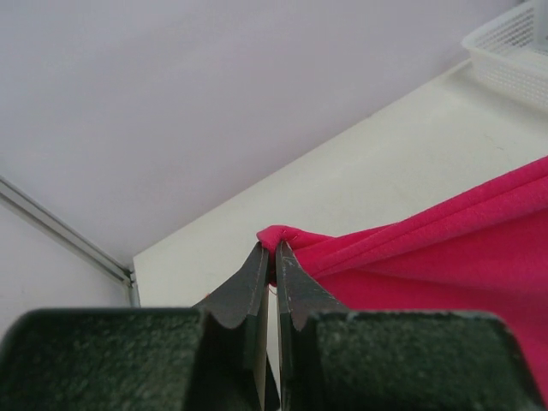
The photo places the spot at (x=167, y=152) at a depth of 69.7 cm.
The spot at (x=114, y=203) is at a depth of 71.8 cm.
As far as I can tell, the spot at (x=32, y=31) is 49.4 cm from the camera.
